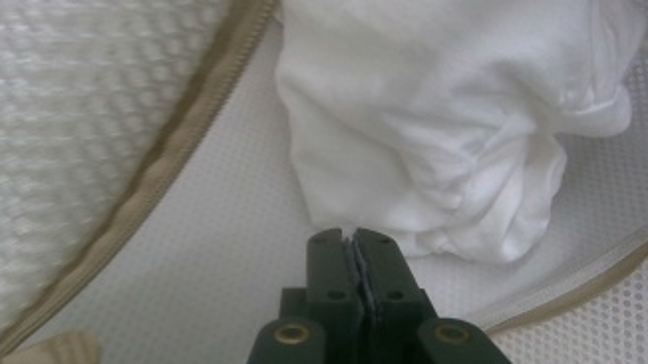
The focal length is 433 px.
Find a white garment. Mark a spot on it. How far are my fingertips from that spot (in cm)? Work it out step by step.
Where the fingertips would meet: at (342, 267), depth ≈ 11.4 cm
White garment: at (470, 120), depth ≈ 13.1 cm
Forward = object depth − fingertip depth = 13.1 − 11.4 = 1.7 cm
Right of the fingertips ≈ 4.0 cm
Down from the fingertips ≈ -4.3 cm
Distance = √(forward² + right² + down²) = √(1.7² + 4.0² + (-4.3)²) = 6.1 cm
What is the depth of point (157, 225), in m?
0.170
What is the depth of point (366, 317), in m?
0.083
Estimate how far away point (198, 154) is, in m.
0.189
